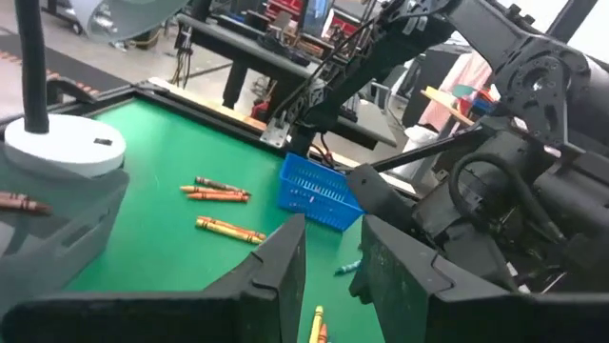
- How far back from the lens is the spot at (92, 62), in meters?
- 2.828m
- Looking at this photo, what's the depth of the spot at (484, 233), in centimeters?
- 23.2cm
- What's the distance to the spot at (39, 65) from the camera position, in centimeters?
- 34.5cm
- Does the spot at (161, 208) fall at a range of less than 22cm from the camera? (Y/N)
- N
